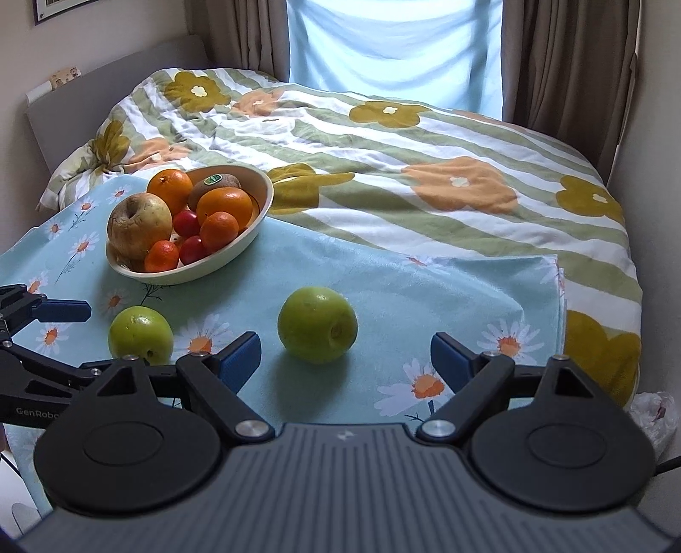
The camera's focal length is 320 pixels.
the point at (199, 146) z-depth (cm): 98.6
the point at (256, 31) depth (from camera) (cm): 128.7
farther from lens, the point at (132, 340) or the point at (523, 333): point at (523, 333)
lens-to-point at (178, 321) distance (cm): 24.7
